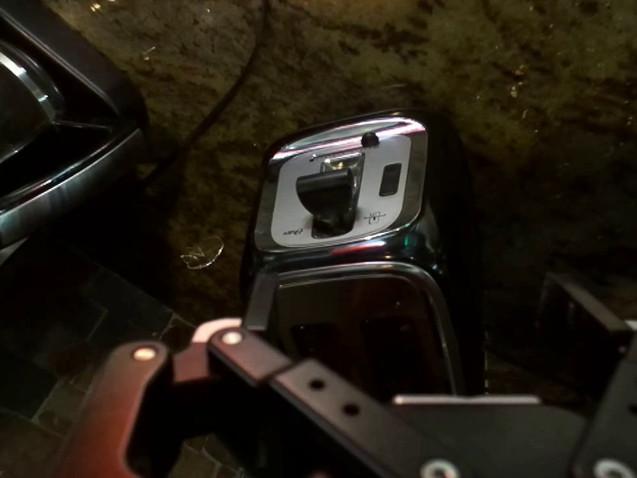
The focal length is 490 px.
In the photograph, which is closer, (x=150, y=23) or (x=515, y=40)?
(x=515, y=40)

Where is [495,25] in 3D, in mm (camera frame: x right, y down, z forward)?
(132, -159, 366)

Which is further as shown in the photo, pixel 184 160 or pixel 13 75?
pixel 184 160

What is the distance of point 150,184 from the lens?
19.87 inches

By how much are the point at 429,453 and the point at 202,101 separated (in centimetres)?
41.7

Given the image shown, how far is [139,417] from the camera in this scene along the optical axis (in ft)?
0.289

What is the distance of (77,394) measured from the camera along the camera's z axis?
492 millimetres

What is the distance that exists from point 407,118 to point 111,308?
405mm

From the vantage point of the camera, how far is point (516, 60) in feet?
1.241

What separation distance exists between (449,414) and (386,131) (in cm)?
30.3

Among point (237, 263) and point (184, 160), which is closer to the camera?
point (184, 160)

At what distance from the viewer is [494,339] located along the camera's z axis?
570mm

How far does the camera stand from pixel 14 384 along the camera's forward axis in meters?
0.457

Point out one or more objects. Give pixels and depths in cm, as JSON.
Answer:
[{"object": "toaster", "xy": [344, 245], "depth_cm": 30.2}]

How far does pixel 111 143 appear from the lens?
1.182ft

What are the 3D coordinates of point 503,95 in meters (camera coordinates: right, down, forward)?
(0.150, -0.116, 0.396)

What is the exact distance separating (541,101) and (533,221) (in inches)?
4.69

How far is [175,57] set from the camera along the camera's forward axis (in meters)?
0.419
